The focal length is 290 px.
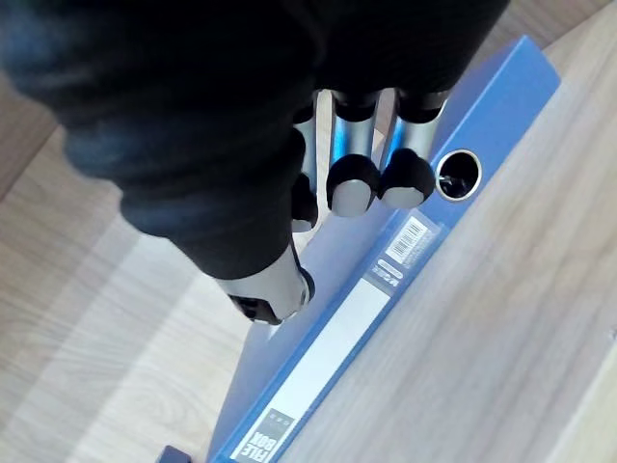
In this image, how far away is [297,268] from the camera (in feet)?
0.32

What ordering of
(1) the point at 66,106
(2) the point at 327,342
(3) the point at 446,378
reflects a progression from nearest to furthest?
(1) the point at 66,106 → (3) the point at 446,378 → (2) the point at 327,342

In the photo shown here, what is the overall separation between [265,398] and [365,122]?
0.21 meters

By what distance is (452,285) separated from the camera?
0.613ft

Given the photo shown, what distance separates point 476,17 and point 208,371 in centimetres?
44.6

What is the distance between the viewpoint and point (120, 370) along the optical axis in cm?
39.5

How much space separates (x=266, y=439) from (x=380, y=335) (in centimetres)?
12.6

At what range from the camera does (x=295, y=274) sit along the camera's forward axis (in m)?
0.10

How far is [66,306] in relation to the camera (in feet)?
1.30

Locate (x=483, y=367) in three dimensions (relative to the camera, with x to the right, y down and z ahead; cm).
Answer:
(8.7, 5.9, 13.6)

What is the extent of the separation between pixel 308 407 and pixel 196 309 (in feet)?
0.77

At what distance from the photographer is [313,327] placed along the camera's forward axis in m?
0.23

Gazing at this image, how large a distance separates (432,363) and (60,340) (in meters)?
0.47

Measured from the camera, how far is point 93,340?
39.7cm

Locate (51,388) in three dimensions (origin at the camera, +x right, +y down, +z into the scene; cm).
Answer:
(-34.6, 20.3, 39.6)

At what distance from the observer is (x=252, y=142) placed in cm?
5.6

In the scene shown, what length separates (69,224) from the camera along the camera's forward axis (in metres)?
0.39

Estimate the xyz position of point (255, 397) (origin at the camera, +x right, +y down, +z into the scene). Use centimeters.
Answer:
(-3.6, 12.5, 23.3)

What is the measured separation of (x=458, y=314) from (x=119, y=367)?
0.43m

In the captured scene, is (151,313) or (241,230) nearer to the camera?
(241,230)

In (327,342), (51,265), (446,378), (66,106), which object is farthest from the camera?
(51,265)

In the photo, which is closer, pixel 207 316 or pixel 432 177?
pixel 432 177
